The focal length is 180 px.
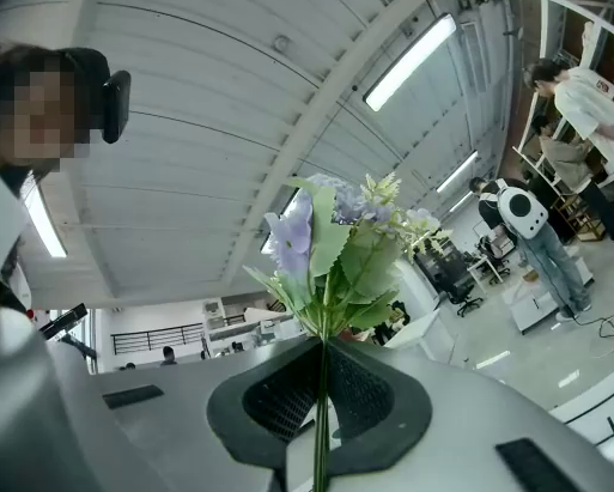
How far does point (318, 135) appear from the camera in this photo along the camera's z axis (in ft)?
5.909

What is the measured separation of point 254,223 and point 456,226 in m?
5.147

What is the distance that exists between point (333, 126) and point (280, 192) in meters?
1.010

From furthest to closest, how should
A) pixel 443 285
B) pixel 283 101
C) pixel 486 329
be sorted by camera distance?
1. pixel 443 285
2. pixel 486 329
3. pixel 283 101

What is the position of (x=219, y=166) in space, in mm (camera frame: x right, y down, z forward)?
(-878, -780, 1651)

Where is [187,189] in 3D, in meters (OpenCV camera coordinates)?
(-1.247, -0.578, 1.680)

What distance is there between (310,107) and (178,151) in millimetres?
1252

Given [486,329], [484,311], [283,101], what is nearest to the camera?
[283,101]

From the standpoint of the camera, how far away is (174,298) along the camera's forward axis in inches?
109.22

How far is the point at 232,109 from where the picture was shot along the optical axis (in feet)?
4.149

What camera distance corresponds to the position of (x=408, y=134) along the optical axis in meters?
2.192

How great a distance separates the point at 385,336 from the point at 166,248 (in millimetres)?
5102

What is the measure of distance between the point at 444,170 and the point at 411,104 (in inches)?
97.02

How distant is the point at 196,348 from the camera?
648.8 centimetres

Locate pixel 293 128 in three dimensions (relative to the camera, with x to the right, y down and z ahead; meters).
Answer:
(-0.149, -1.168, 1.628)

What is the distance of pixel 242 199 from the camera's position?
2117mm

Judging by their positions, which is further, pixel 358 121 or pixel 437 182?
pixel 437 182

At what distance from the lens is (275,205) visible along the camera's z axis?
2.426 meters

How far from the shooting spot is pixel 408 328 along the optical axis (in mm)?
1925

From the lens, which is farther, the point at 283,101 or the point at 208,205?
the point at 208,205

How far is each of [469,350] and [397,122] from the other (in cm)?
321.9

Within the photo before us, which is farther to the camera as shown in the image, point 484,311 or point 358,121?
point 484,311

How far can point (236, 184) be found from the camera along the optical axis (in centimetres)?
191.6
